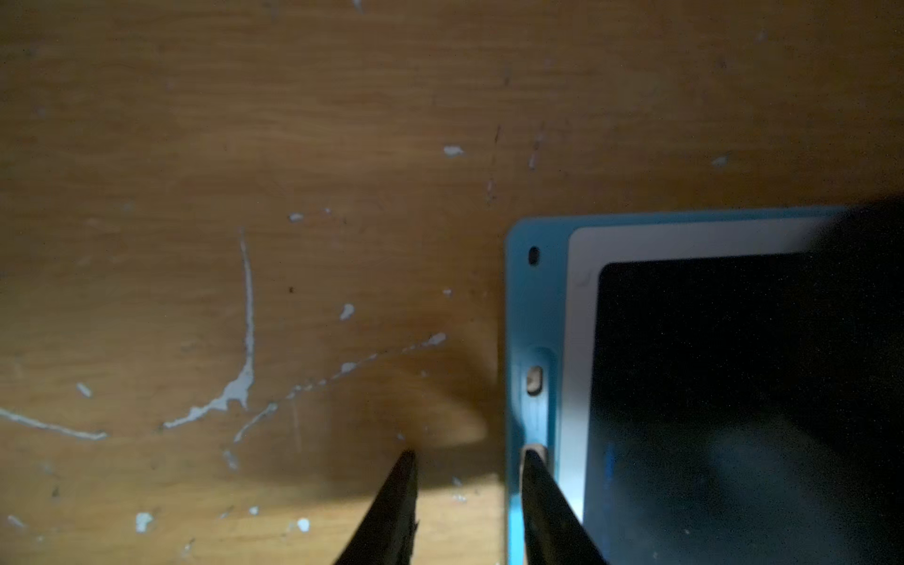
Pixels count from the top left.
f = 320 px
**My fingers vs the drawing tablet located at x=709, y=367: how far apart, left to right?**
Right: 7.3 cm

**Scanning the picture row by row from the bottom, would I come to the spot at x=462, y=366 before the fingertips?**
No

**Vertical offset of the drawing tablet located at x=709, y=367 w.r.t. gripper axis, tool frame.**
Up: 2.5 cm

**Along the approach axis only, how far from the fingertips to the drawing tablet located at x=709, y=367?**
1.1 cm

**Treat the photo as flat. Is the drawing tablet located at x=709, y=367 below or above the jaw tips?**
Above

